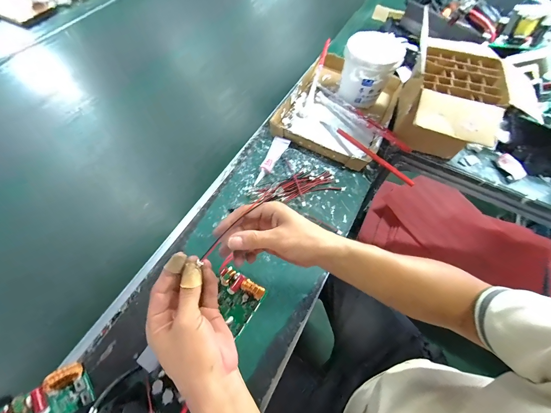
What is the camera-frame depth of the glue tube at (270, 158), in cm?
50.9
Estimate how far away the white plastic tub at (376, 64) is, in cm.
55.9
